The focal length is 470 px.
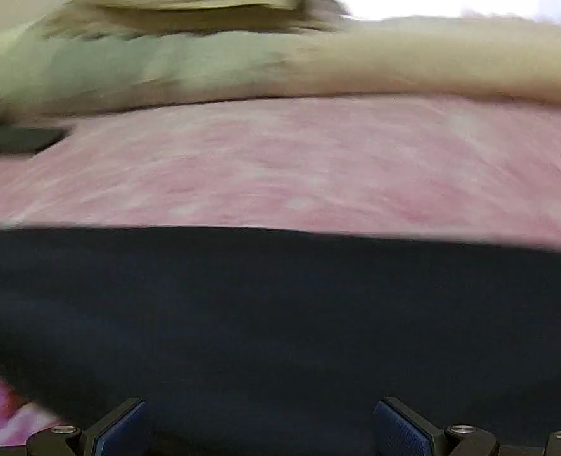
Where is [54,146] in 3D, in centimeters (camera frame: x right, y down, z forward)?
(-42.2, -16.5, 81.3)

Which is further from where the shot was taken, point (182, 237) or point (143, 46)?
point (143, 46)

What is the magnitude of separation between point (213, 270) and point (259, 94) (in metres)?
0.590

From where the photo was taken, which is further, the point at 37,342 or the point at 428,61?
the point at 428,61

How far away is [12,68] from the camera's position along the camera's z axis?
1.081m

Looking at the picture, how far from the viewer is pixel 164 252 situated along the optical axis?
1.184 ft

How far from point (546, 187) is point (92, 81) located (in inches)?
35.40

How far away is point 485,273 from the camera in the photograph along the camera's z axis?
291mm

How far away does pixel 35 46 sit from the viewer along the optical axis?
42.90 inches

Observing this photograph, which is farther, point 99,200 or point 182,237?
point 99,200

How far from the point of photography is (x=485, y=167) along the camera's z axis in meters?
0.477

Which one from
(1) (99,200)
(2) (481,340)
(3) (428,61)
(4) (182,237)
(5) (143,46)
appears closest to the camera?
(2) (481,340)

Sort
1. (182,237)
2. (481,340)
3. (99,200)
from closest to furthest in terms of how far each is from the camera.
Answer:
(481,340) < (182,237) < (99,200)

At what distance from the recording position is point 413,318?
26.6cm

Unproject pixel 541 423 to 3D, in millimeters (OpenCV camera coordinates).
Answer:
(124, 86, 182)

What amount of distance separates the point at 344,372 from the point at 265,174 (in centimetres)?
31.8

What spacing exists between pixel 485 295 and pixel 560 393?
0.286ft

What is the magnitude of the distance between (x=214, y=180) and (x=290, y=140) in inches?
5.58

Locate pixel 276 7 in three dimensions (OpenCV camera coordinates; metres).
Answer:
(-0.003, -0.466, 0.918)

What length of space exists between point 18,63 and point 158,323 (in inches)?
44.44

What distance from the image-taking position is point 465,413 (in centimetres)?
19.6

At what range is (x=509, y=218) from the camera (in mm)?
381

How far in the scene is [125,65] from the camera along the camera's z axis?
927mm
